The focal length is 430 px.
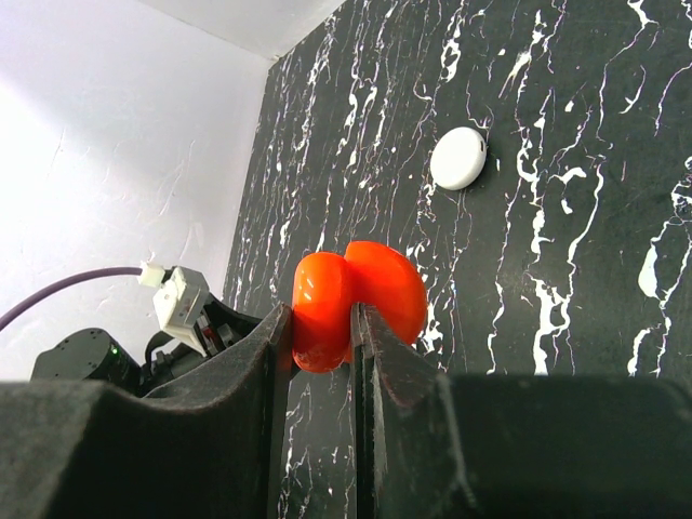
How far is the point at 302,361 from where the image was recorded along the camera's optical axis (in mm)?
147

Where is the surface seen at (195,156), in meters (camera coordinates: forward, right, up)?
(0.836, -0.299, 0.212)

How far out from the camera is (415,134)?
0.41 m

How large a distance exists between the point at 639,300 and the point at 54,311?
84.5 cm

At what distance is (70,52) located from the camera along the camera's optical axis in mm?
722

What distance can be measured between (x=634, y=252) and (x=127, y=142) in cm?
81.2

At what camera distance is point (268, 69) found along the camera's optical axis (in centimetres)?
88.6

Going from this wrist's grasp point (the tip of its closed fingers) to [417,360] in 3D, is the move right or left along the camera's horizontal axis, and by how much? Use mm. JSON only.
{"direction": "right", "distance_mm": 23}

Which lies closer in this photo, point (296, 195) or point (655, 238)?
point (655, 238)

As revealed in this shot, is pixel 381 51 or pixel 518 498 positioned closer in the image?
pixel 518 498

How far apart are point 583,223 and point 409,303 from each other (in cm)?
15.5

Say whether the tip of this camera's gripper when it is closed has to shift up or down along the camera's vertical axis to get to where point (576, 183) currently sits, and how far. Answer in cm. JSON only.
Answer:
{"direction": "up", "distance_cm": 6.6}

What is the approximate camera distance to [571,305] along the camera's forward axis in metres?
0.25

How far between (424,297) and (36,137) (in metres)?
0.81

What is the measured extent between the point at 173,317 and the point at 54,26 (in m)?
0.67

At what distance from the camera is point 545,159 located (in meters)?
0.28

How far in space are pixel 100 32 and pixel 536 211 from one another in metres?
0.82

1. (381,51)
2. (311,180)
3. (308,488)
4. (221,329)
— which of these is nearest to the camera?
(221,329)

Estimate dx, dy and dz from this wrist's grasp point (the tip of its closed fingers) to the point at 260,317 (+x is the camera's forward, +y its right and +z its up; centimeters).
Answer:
(51.1, -12.7, -6.7)

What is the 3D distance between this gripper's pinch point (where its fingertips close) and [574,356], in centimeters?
16.9

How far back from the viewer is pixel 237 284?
0.78 meters

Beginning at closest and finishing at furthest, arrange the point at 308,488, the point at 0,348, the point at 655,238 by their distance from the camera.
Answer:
the point at 655,238
the point at 308,488
the point at 0,348

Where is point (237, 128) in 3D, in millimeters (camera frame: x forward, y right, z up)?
(873, -226, 279)

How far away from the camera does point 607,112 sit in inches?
9.88

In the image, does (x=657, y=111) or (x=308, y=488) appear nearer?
(x=657, y=111)

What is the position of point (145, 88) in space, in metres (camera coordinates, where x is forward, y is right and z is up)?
(0.783, -0.374, 0.326)

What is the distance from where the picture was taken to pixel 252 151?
85.7 cm
